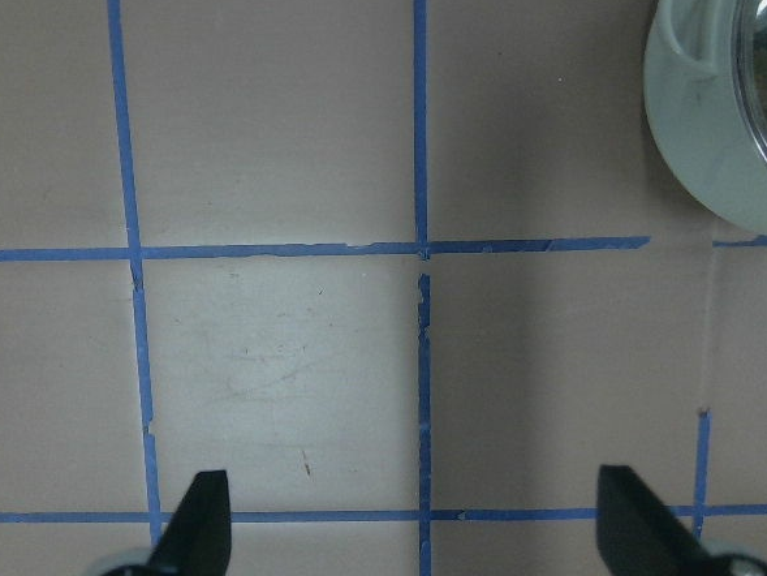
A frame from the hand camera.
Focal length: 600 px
Q: Calculate the gripper-frame translation, excluding approach, that aligns the gripper with the lid at (755, 35). Tell me briefly.
A: Move 22.2 centimetres right and 17.1 centimetres up.
Q: How far forward, along the gripper's axis, is the lid at (755, 35) from the tips of the jaws? Tell me briefly.
A: About 22.2 centimetres, forward only.
